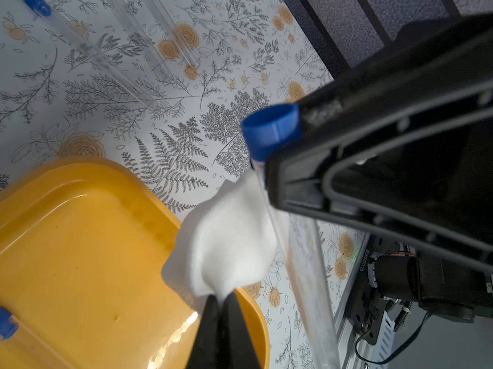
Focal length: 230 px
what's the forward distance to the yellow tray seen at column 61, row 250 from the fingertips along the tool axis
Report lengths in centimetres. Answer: About 8.9 centimetres.
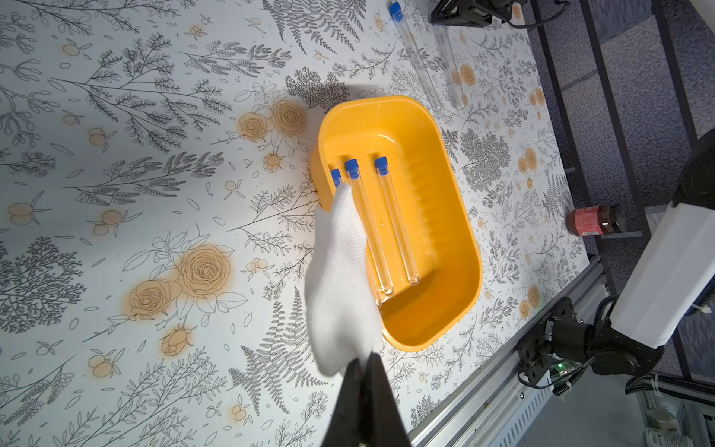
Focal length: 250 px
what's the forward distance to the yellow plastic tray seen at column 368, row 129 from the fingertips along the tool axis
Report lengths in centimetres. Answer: About 27.0 centimetres.
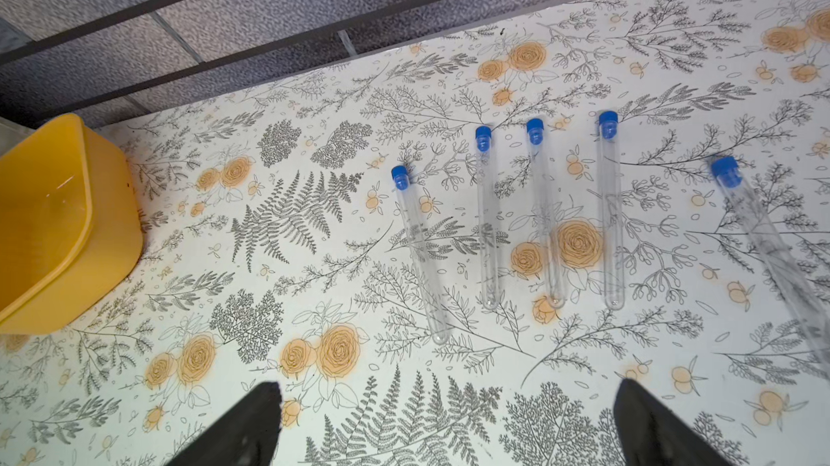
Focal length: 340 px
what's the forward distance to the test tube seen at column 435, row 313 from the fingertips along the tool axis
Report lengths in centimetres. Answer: About 14.8 centimetres.
